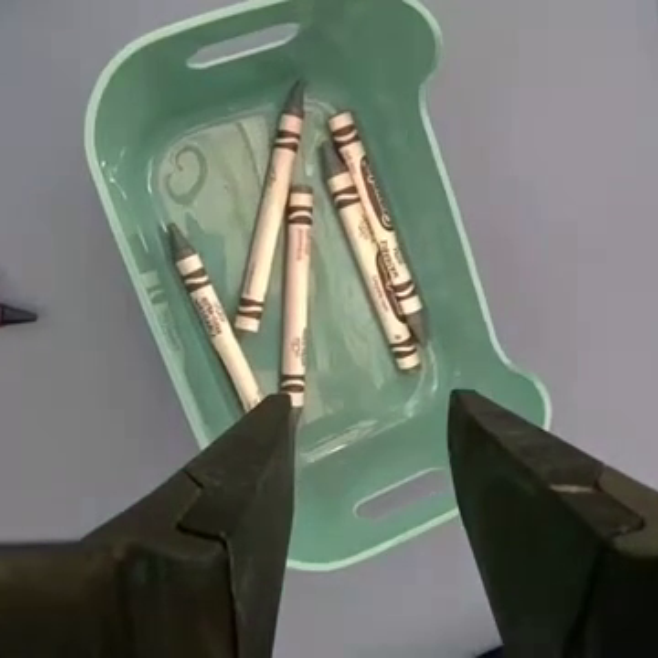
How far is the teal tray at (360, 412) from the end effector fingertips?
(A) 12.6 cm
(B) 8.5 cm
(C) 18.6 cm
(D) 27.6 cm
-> (A)
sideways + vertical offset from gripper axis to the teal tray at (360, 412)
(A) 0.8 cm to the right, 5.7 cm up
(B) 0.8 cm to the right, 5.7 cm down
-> (B)
